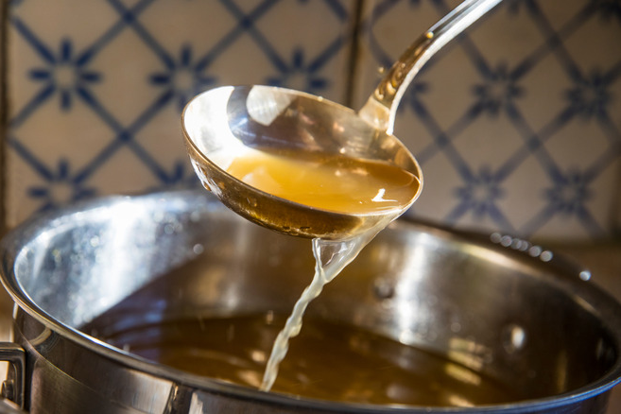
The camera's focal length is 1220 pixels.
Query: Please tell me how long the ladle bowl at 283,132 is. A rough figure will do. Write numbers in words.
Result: Ninety-three millimetres.
